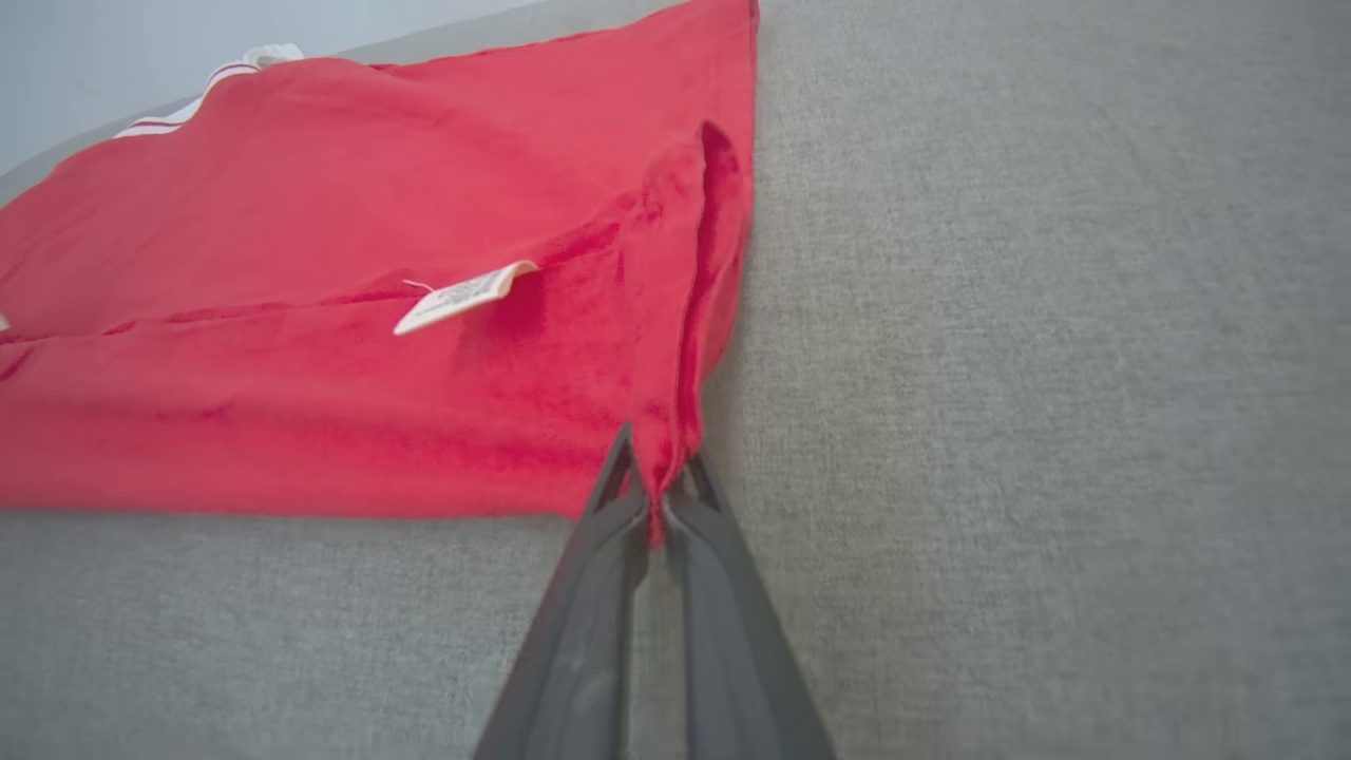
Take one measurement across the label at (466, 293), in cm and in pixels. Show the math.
Physical span ≈ 4.3 cm
Edge pixels: (401, 318), (538, 267)
Span in pixels = sqrt((538 - 401)^2 + (318 - 267)^2) = 146 px
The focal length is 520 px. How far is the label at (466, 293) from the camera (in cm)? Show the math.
Distance = focal length * physical span / span in pixels = 520 * 4.3 / 146 = 15.3 cm
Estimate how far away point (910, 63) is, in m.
0.19
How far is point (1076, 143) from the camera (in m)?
0.16
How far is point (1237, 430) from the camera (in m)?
0.11
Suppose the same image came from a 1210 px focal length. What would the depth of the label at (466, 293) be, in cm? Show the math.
Distance = focal length * physical span / span in pixels = 1210 * 4.3 / 146 = 35.6 cm
